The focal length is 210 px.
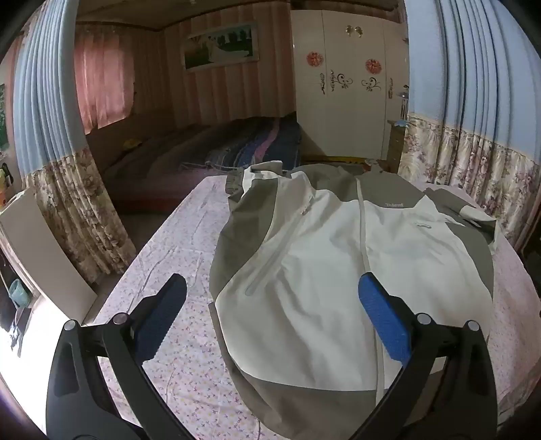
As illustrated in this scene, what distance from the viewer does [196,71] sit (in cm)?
260.4

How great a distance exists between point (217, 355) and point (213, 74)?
3.516 m

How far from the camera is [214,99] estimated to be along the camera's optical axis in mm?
2893

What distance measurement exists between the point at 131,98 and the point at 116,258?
2.352m

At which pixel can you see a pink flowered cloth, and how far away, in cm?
[176,257], 39.1 cm

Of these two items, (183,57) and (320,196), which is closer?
(320,196)

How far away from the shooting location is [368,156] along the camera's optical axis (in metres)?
2.527

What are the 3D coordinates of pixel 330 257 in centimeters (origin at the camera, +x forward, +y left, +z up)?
(32.4, -9.7, -6.4)

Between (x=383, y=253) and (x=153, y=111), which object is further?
(x=153, y=111)

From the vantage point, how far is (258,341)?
19.0cm

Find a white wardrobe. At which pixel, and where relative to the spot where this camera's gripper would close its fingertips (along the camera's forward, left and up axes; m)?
[342,78], offset (1.887, -0.861, 1.721)

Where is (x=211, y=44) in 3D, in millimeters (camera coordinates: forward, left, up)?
(2314, 921, 2676)

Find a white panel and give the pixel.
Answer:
(44, 250)

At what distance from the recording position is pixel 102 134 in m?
1.744

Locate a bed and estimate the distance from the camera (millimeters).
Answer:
(203,149), 1707 millimeters

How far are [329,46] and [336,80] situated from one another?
47.1cm

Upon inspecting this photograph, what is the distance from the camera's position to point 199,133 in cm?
238.9

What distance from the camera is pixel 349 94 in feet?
6.951

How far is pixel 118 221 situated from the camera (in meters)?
1.091

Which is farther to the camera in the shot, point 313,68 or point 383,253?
point 313,68

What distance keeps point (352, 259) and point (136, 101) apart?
10.861 ft
